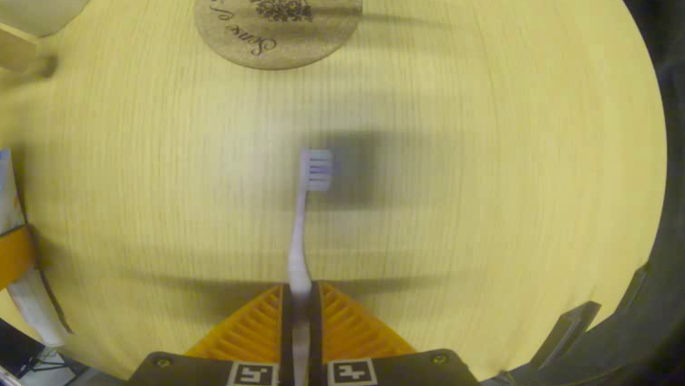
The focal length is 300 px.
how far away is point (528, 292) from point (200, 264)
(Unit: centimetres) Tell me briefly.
From point (200, 264) to point (528, 292) it is 24.0 centimetres.
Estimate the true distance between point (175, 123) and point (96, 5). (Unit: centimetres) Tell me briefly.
The estimated distance from point (96, 5) to point (175, 123) is 14.5 centimetres.
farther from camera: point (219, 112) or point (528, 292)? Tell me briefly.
Of point (219, 112) and point (528, 292), the camera is farther from point (528, 292).
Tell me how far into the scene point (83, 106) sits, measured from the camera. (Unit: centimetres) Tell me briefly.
The camera sees point (83, 106) at a depth of 13.6 centimetres.
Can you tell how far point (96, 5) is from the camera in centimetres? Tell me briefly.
The z-distance from the camera to point (96, 5) is 12.2 centimetres.
